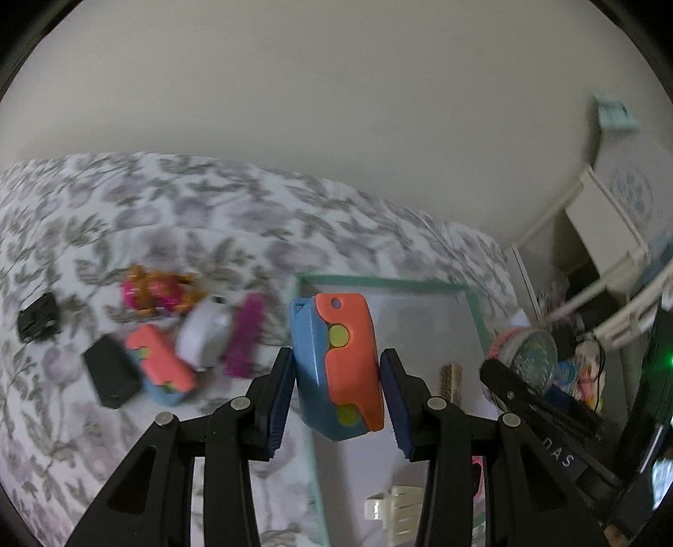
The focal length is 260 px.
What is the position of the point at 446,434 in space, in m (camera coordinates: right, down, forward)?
(0.033, 0.043, 0.062)

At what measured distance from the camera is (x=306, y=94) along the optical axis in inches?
10.84

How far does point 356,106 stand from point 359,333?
325mm

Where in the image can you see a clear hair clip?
(396,511)

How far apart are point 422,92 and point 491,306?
0.337m

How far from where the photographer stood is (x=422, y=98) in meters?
0.273

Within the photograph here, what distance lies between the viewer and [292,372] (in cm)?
11.2

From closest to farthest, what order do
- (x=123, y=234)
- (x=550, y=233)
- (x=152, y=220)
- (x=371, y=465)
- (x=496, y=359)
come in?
1. (x=496, y=359)
2. (x=371, y=465)
3. (x=123, y=234)
4. (x=152, y=220)
5. (x=550, y=233)

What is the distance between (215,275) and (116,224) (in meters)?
0.162

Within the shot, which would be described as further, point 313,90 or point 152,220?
point 313,90

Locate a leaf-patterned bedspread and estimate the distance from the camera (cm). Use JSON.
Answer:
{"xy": [126, 211], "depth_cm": 23.8}

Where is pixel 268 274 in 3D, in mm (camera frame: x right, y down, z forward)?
(-69, -16, 262)

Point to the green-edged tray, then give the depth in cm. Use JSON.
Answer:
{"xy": [379, 283], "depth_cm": 27.4}

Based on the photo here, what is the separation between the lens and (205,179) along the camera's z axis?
300 mm

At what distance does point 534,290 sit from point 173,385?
2.872 ft

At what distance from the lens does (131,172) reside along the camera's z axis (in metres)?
0.266

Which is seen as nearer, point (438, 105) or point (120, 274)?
point (120, 274)

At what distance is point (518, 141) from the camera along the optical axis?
300 mm

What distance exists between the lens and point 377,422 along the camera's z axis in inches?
4.21

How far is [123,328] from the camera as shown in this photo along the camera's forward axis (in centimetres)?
18.2
